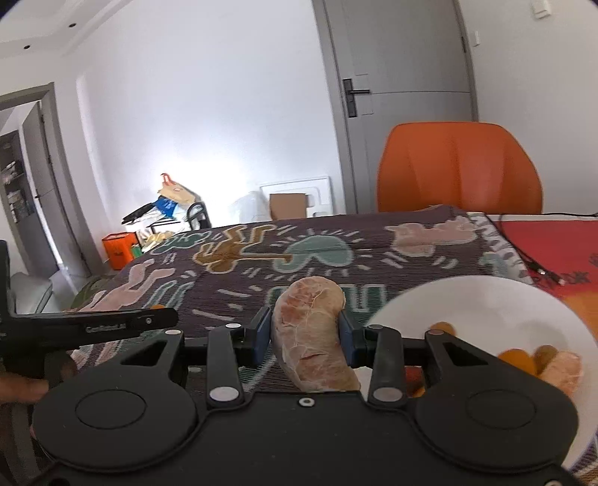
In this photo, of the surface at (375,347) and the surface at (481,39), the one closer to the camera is the surface at (375,347).
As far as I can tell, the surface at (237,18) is 130.0 cm from the camera.
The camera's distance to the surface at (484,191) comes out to 64.1 cm.
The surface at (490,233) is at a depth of 36.1 cm.
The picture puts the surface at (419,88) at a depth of 133.3 cm.
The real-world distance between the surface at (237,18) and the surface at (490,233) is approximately 186.5 cm.
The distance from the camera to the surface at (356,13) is 118.3 cm.
